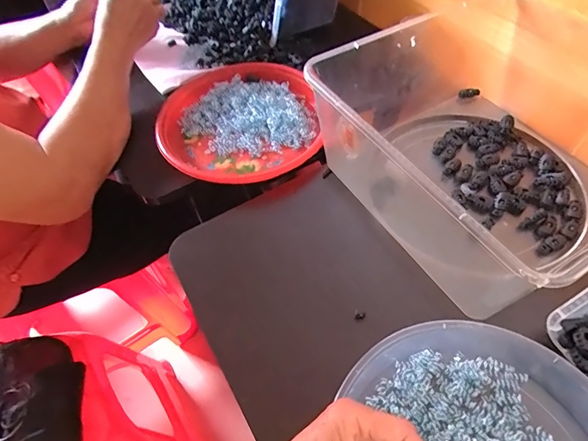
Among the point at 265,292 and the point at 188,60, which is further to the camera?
the point at 188,60

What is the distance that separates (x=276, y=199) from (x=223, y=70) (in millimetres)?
258

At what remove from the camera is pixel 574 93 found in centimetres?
46.3

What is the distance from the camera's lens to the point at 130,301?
37.31 inches

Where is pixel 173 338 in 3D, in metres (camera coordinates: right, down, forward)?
(-0.352, 0.343, 1.122)

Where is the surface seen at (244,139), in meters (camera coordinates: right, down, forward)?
(-0.069, -0.113, 0.537)

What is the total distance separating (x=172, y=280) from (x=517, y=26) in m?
1.178

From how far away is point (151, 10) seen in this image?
64.5cm

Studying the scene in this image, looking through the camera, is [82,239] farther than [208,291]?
Yes

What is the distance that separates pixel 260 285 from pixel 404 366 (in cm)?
25.9

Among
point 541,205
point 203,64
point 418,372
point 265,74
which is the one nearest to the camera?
point 418,372

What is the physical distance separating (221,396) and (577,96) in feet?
3.677

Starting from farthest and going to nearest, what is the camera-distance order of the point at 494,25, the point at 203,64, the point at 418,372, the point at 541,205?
the point at 203,64 > the point at 494,25 > the point at 541,205 > the point at 418,372

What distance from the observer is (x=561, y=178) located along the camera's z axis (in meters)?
0.460

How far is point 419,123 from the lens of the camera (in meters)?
0.538

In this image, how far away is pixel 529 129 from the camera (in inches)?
20.04

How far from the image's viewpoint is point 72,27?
2.258 ft

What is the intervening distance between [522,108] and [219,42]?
1.648 feet

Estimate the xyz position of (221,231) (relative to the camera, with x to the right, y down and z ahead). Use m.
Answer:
(-0.091, 0.014, 0.481)

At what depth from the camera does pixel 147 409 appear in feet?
3.748

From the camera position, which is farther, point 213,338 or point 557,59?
point 213,338

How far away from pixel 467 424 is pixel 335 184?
0.303m

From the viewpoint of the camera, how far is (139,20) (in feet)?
2.090
